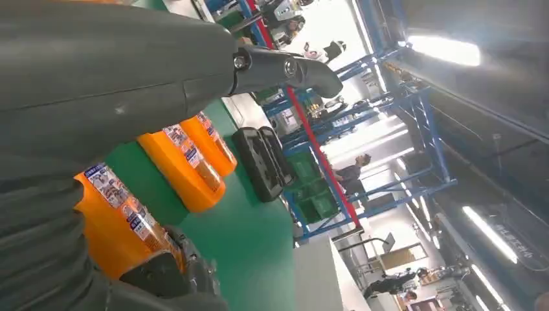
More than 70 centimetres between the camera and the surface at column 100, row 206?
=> No
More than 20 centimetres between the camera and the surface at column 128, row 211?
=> Yes
